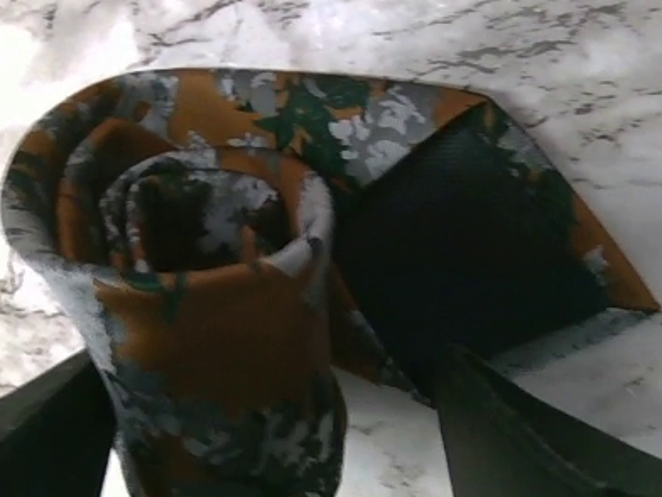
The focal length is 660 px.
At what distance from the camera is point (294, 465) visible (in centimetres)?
12.5

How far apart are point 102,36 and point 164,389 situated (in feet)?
0.392

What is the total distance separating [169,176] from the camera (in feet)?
0.430

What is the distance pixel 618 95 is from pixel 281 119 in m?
0.066

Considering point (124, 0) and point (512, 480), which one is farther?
point (124, 0)

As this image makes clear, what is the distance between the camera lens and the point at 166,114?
0.460 feet

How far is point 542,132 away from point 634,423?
0.068m

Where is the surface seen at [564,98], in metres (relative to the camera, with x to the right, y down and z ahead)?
(0.046, -0.029, 0.132)

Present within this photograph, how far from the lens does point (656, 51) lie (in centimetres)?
12.2

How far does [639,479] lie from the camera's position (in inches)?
2.92

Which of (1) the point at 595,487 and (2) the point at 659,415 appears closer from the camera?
(1) the point at 595,487

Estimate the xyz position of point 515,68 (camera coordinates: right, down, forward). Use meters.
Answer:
(0.037, -0.036, 0.135)

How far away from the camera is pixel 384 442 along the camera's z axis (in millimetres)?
185

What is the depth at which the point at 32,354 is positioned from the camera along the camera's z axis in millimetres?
260

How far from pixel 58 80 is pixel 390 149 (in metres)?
0.118

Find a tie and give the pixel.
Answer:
(218, 350)

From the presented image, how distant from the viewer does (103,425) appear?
132 mm

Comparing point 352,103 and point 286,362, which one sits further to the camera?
point 352,103
